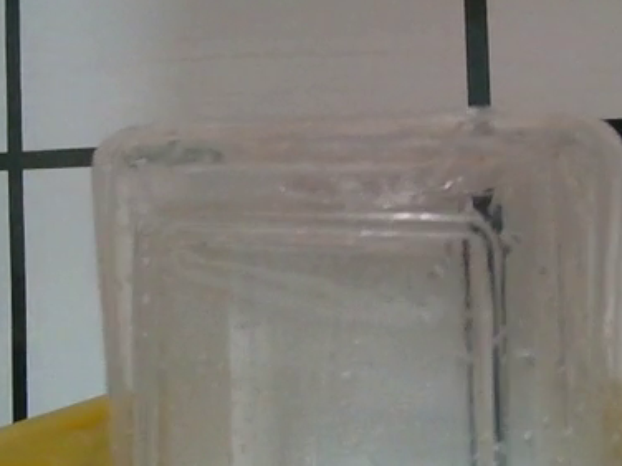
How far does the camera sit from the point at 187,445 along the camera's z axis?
8.8cm

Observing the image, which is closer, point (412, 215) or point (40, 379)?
point (412, 215)

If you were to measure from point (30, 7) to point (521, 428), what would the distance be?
0.420 ft

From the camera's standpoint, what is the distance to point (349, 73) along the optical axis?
118 millimetres

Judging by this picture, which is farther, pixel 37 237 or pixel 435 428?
pixel 37 237

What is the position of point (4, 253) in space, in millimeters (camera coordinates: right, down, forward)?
(-66, 4, 147)

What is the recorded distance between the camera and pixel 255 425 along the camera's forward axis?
0.284ft

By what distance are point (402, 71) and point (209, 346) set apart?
59 mm

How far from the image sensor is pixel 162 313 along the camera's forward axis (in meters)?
0.087

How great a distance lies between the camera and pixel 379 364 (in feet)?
0.278

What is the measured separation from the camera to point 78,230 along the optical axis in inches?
5.53

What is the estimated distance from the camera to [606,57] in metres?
0.102

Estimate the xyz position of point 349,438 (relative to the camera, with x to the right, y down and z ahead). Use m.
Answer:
(0.005, 0.026, 0.086)

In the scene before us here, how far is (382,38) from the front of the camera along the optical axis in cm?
11.5

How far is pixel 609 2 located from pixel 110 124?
98 mm

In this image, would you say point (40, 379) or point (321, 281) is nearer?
point (321, 281)

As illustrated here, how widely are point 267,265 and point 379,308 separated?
0.050 feet

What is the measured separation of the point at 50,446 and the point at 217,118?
69 millimetres

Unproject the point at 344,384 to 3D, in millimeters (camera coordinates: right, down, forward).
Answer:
(5, 19, 86)

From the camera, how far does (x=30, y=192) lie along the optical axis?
0.473 ft

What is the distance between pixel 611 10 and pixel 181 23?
0.080 m
